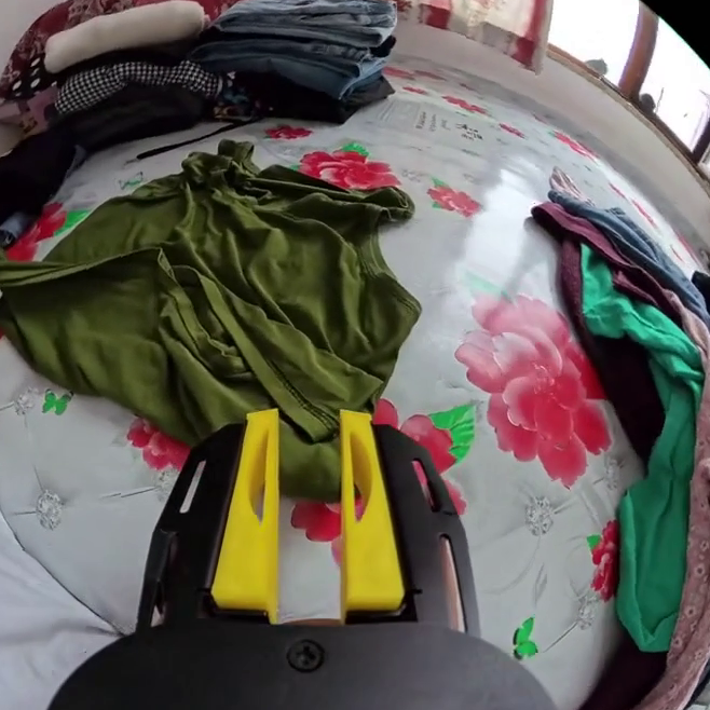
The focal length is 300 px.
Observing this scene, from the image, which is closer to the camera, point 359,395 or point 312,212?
point 359,395

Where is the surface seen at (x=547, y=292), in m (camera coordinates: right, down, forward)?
(0.268, -0.095, 0.387)

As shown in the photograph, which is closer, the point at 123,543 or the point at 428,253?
the point at 123,543

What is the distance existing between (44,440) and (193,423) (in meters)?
0.17

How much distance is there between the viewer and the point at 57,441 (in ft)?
0.60

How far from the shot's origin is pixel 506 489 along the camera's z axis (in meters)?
0.24

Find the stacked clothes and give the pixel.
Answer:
[294, 39]

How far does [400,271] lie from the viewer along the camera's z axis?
13.72 inches

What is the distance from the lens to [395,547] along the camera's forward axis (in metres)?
0.06

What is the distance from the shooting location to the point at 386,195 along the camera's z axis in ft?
1.26

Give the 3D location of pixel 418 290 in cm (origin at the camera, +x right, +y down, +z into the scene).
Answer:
(7.0, -7.1, 33.7)

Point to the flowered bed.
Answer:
(531, 163)

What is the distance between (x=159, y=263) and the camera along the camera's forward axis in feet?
0.93

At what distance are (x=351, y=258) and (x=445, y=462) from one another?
0.720 ft

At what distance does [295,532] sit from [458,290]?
303 millimetres

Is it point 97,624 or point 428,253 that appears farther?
point 428,253

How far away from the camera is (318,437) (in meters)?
0.22

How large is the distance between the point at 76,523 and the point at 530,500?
1.345 feet

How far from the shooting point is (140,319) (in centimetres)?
25.8
